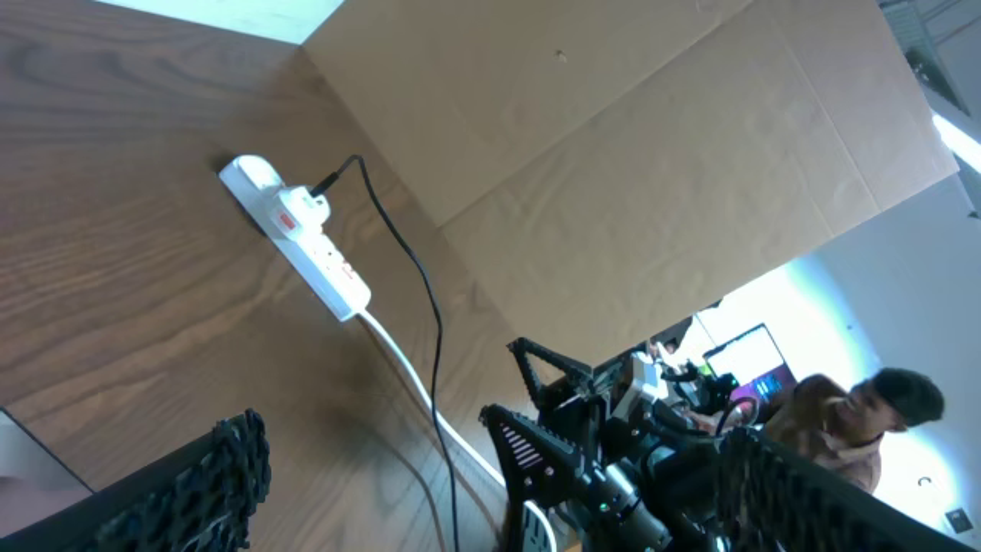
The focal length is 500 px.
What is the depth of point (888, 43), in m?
0.744
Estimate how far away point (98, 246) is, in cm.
36.4
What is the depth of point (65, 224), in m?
0.351
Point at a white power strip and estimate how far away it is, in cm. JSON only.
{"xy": [292, 213], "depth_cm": 51.1}
